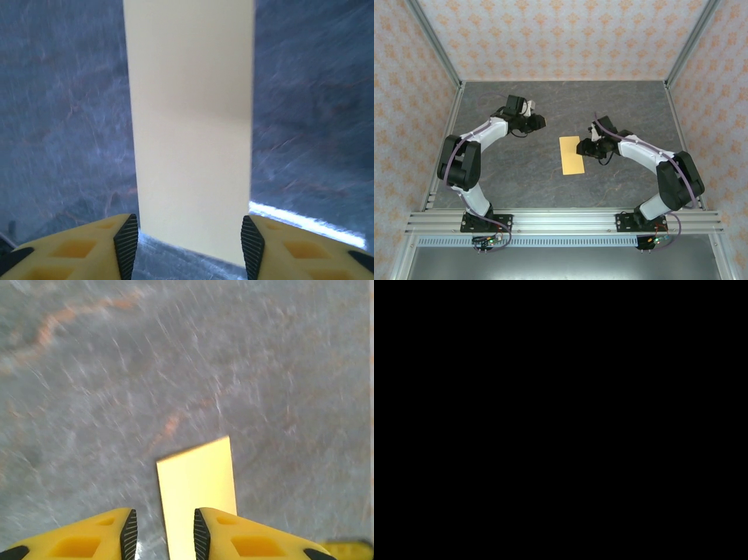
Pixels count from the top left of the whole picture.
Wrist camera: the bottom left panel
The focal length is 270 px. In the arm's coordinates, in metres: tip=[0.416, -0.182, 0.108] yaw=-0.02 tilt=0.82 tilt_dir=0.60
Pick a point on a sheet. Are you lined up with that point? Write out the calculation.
Sheet: pixel (195, 484)
Spot straight below the gripper: (66, 475)
Error right in the picture ≈ 0.115 m
Error up in the picture ≈ -0.026 m
Picture right, in the arm's axes = (cos(yaw), sin(yaw)) = (cos(-0.02), sin(-0.02)) = (1.000, -0.020)
Picture up, in the arm's axes = (-sin(yaw), cos(yaw)) = (0.020, 1.000)
Move = error right * picture right + error up * picture up = 0.115 * (1.000, -0.020) + (-0.026) * (0.020, 1.000) = (0.114, -0.028) m
New position = tip + move = (0.416, -0.182) + (0.114, -0.028) = (0.530, -0.210) m
Distance to move = sqrt(0.114^2 + (-0.028)^2) = 0.117 m
Lined up (within 0.02 m)? 0.117 >= 0.02, so no
